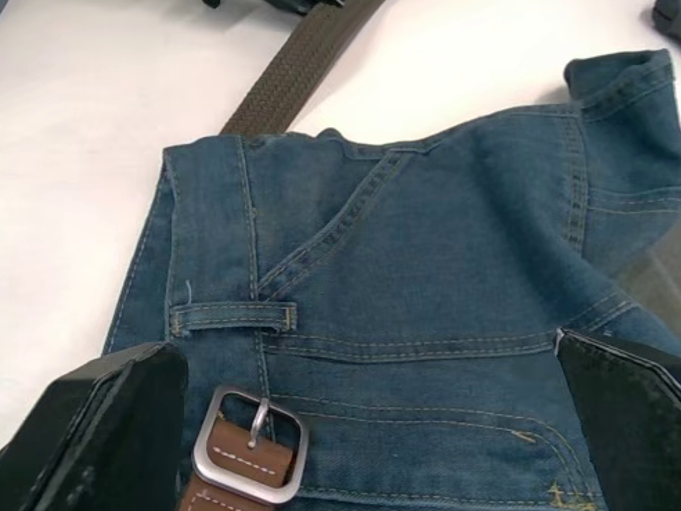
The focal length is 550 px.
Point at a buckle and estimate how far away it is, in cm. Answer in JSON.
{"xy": [213, 474], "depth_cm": 18.2}
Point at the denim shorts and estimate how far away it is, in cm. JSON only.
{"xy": [385, 288], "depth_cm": 26.1}
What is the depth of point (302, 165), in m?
0.284
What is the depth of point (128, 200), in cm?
28.1
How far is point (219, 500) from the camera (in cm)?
18.3
